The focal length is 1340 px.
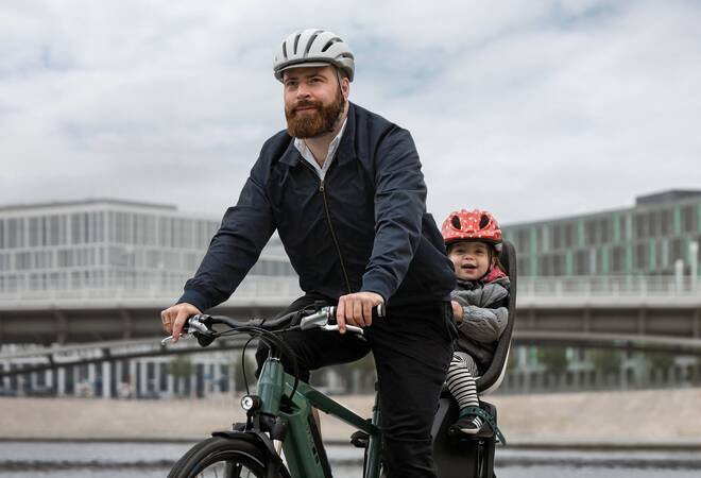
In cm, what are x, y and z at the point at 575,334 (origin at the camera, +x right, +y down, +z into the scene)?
(737, 312, 4388)

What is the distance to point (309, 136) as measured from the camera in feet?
14.8

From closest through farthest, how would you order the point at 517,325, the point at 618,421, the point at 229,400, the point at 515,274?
the point at 515,274 < the point at 517,325 < the point at 618,421 < the point at 229,400

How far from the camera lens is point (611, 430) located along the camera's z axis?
178 feet

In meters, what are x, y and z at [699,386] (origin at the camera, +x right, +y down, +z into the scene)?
(17.38, 7.33, 66.62)

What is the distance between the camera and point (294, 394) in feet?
14.4

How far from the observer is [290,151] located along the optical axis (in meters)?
4.62

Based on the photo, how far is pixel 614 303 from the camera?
45.2 metres

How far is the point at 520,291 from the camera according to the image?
1885 inches

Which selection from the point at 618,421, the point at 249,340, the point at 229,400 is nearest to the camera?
the point at 249,340

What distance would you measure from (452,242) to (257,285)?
43293 mm

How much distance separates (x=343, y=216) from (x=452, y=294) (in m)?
1.51

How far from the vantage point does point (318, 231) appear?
4543 mm

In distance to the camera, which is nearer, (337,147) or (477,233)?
(337,147)

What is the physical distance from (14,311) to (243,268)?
153 ft

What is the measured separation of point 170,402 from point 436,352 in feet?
220

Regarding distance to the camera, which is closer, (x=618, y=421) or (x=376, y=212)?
(x=376, y=212)

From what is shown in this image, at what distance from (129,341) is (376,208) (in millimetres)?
42179

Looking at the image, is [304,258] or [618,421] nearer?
[304,258]

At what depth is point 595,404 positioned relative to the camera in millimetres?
62250

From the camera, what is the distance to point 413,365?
184 inches

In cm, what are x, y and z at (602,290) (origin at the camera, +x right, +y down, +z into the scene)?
(874, 179, 4638)
